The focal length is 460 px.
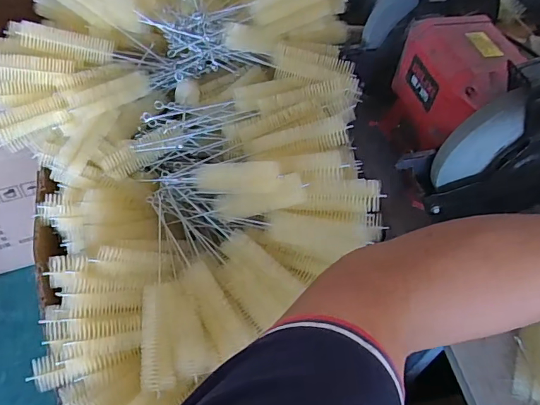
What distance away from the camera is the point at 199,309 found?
1.609 ft

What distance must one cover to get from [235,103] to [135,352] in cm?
34.9

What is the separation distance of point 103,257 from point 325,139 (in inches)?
11.25

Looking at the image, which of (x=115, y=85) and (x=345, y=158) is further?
(x=115, y=85)

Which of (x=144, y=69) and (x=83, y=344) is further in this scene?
(x=144, y=69)

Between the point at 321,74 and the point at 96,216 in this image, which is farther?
the point at 321,74

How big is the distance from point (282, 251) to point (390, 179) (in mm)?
238

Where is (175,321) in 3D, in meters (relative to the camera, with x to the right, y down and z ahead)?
(-0.099, 0.125, 0.480)

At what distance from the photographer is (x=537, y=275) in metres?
0.273

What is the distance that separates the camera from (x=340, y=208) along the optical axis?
0.511m

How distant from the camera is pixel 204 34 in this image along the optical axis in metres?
0.635

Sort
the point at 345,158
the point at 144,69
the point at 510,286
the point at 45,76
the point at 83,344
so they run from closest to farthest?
the point at 510,286 → the point at 83,344 → the point at 345,158 → the point at 45,76 → the point at 144,69

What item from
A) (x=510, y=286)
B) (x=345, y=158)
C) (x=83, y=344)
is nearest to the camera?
(x=510, y=286)

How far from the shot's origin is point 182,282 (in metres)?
0.511

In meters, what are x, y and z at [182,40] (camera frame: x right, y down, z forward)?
(-0.121, -0.222, 0.633)

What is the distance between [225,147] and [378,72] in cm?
27.7

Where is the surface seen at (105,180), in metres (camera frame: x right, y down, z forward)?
(-0.218, -0.029, 0.604)

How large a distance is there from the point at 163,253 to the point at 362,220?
0.764ft

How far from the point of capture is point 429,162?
1.802 feet

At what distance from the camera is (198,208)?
58.4 centimetres

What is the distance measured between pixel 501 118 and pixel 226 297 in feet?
1.159

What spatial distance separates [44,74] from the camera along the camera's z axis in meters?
0.606

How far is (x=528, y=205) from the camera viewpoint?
2.040 feet
